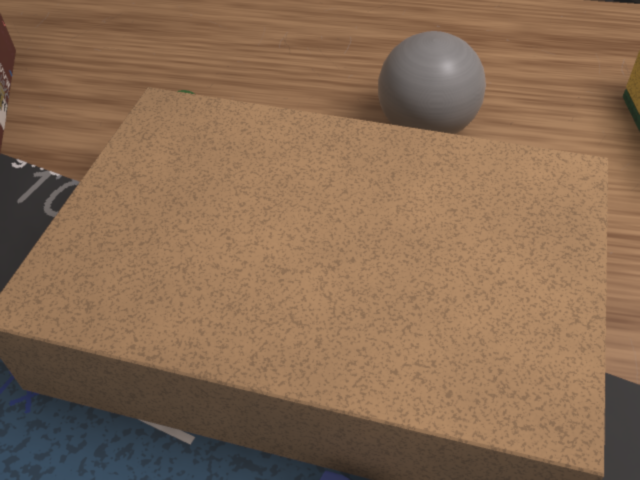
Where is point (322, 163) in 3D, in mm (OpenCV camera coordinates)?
(1, -33, 303)

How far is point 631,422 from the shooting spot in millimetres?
272

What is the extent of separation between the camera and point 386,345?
0.793 feet

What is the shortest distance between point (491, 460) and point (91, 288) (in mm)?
155

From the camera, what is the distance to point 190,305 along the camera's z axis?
0.838ft

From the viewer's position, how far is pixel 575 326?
0.24m

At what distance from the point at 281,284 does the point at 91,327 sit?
0.07 m

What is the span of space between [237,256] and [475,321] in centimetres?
9.3

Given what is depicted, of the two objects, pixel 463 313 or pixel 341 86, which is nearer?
pixel 463 313

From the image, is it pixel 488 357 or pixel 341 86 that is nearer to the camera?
pixel 488 357

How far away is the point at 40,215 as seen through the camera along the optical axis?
0.35 metres

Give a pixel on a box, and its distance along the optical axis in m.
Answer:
[328, 292], 0.257 m

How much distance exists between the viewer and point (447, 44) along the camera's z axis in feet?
1.14

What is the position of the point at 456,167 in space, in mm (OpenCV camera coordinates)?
(59, -31, 299)

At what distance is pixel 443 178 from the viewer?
0.968 feet

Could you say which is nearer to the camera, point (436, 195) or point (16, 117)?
point (436, 195)

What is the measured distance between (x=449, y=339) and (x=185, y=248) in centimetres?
10.8

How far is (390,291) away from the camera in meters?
0.26
